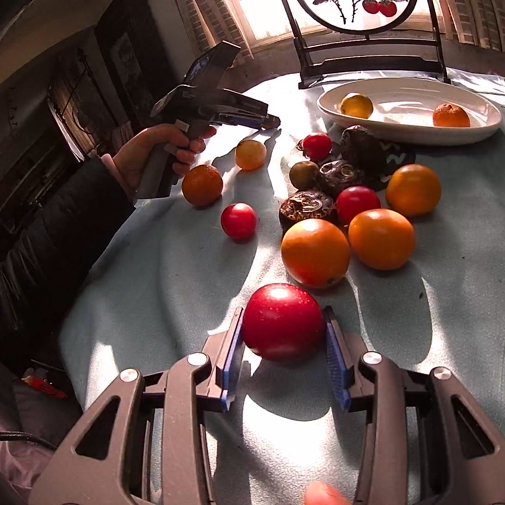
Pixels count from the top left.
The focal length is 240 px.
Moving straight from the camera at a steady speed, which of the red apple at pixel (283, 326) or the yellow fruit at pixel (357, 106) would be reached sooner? The red apple.
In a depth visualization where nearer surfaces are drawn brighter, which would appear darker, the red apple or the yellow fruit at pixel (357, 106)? The yellow fruit.
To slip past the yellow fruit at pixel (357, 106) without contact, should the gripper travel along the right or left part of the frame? Left.
